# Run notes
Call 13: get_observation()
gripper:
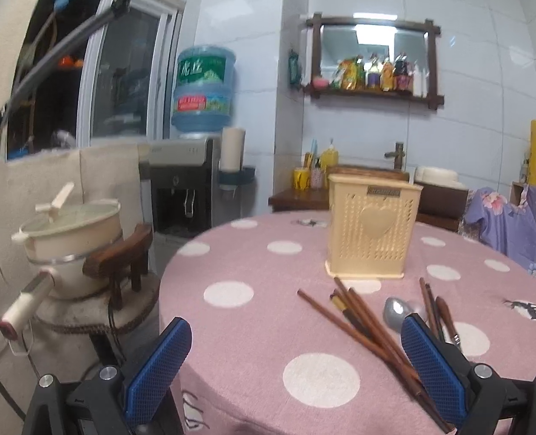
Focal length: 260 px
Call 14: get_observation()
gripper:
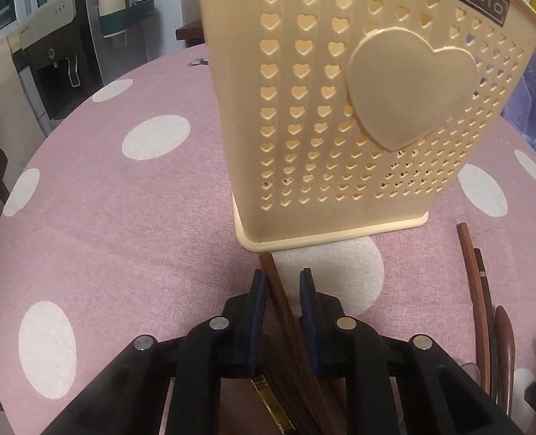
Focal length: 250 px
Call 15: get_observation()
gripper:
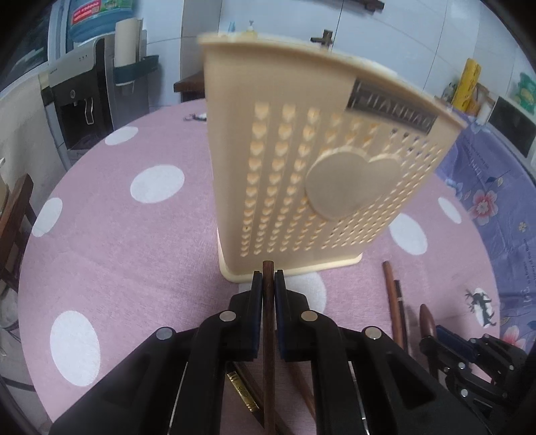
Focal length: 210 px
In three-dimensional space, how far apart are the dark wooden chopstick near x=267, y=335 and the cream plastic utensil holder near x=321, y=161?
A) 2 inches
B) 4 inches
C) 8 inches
B)
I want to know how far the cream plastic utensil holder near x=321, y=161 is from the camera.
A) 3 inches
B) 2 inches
A)
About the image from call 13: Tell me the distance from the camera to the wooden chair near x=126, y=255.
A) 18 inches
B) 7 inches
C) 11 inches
A)
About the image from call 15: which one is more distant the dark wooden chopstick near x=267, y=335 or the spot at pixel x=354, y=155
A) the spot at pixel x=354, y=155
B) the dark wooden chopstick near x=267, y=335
B)
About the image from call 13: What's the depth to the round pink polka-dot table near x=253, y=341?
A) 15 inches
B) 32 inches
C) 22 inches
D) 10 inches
D)
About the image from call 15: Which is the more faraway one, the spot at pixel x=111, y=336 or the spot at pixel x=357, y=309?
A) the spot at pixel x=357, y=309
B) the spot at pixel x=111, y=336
A)
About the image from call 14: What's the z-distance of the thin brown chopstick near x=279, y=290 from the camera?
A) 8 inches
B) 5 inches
B)
